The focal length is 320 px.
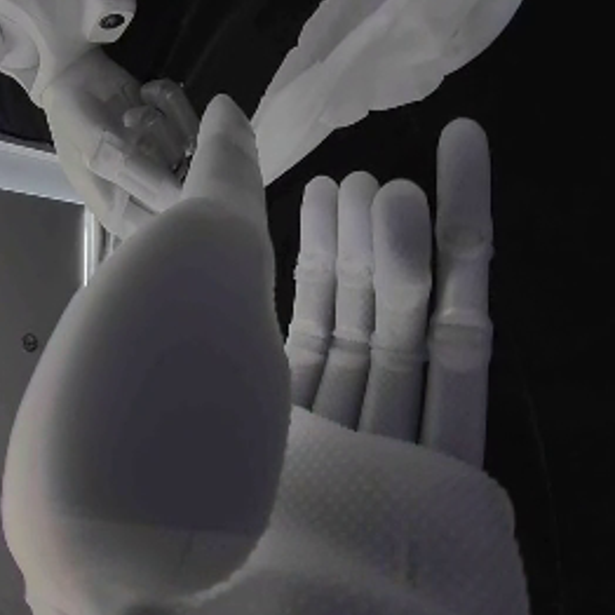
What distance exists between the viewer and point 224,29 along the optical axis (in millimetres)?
829

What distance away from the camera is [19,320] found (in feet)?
3.059

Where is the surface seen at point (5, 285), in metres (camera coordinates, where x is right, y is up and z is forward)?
(-1.190, 0.032, 0.903)

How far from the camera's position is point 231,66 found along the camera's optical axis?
831mm

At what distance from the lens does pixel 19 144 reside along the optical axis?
3.223 ft

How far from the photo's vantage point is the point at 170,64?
1.026m

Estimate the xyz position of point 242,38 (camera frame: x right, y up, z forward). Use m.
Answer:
(-0.167, 0.630, 0.789)

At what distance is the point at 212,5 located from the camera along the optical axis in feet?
2.776

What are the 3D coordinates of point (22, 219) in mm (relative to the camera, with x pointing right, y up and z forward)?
(-1201, 271, 976)

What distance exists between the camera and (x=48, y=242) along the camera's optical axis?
3.467 feet

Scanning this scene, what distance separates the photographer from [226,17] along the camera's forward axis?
815 mm

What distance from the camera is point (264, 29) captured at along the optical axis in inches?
29.10
